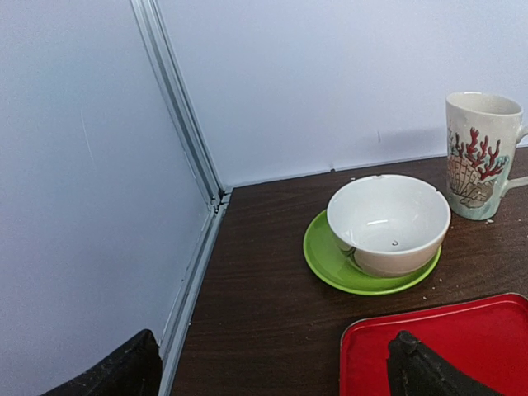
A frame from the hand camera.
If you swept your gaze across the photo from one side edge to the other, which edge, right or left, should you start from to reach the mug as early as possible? right
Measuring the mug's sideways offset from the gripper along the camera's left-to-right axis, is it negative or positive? positive
